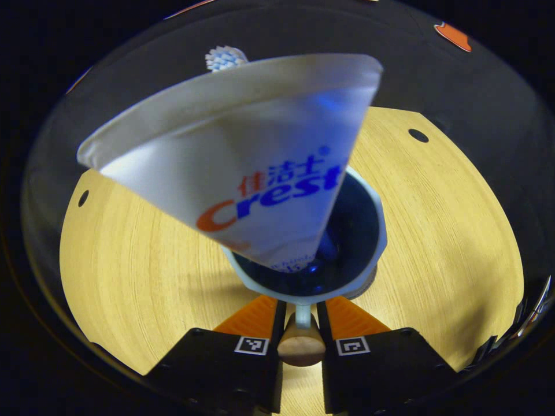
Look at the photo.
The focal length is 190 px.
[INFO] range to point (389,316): 140 millimeters
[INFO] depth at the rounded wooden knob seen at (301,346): 61 millimeters
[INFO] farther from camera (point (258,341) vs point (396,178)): point (396,178)
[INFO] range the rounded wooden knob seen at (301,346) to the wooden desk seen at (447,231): 264 millimeters
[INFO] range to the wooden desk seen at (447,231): 180 millimeters
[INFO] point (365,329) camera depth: 69 millimeters
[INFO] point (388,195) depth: 223 millimeters
